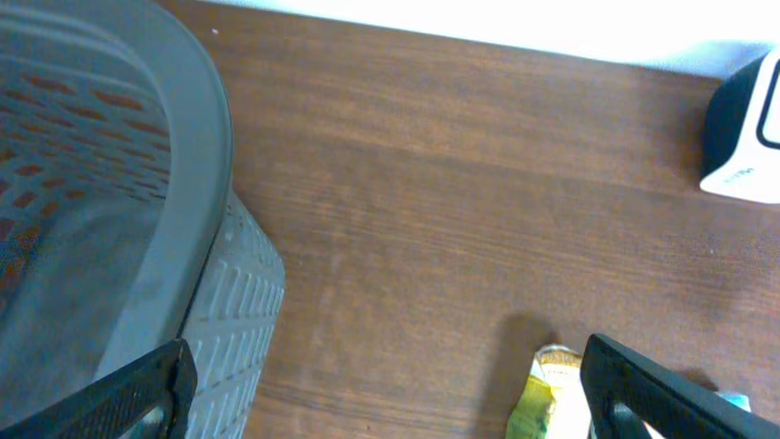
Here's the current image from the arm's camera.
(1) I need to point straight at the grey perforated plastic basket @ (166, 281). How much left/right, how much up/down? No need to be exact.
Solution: left 3 inches; up 0 inches
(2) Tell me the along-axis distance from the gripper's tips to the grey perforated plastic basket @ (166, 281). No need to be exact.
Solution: 1 inch
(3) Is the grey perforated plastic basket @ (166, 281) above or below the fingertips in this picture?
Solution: above
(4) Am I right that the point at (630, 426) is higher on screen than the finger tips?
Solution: no
